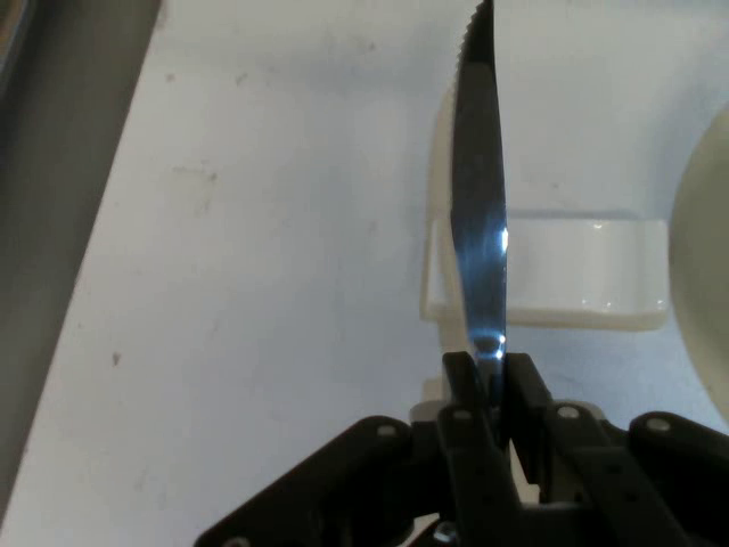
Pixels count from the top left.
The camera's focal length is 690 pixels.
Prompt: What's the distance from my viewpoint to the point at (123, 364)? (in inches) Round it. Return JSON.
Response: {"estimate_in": 10}

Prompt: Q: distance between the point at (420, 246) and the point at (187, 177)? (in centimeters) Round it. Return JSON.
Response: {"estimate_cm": 10}

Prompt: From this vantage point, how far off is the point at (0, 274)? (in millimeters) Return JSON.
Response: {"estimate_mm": 344}

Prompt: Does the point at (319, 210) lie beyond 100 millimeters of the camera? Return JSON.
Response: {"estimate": true}

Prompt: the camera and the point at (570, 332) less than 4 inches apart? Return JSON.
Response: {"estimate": false}

